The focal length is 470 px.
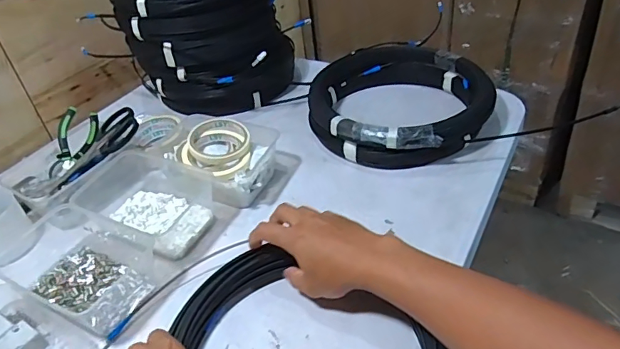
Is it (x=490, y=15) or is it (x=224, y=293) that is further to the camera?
(x=490, y=15)

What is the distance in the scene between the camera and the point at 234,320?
0.526 m

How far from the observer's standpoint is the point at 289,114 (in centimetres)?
84.6

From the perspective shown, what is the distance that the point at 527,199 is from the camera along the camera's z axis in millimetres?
1594

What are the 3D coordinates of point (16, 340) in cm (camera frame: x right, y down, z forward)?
(-31.7, 17.9, 50.2)

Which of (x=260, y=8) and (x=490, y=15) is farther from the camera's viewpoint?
(x=490, y=15)

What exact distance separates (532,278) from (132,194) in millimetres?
1156

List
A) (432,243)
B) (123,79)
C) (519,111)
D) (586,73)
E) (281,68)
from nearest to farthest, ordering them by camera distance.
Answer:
(432,243) < (519,111) < (281,68) < (123,79) < (586,73)

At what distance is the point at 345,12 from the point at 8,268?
125.8 cm

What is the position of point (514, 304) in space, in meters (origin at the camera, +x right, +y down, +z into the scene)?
(0.158, 0.100, 0.359)

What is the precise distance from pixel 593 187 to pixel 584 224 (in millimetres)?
137

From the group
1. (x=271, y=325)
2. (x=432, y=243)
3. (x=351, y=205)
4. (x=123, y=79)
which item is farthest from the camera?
(x=123, y=79)

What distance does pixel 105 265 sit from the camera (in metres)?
0.597

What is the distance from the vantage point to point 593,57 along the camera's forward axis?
121.9 centimetres

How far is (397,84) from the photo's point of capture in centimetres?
88.3

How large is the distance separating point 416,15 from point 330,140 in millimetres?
892

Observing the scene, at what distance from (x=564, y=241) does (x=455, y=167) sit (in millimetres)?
1054

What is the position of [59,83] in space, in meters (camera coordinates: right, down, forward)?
(-0.522, -0.189, 0.969)

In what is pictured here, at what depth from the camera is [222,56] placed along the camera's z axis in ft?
2.569

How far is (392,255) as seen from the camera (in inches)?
17.28

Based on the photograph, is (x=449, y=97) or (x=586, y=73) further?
(x=586, y=73)

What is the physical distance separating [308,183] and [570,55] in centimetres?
95.0

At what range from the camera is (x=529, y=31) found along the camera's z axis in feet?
4.148
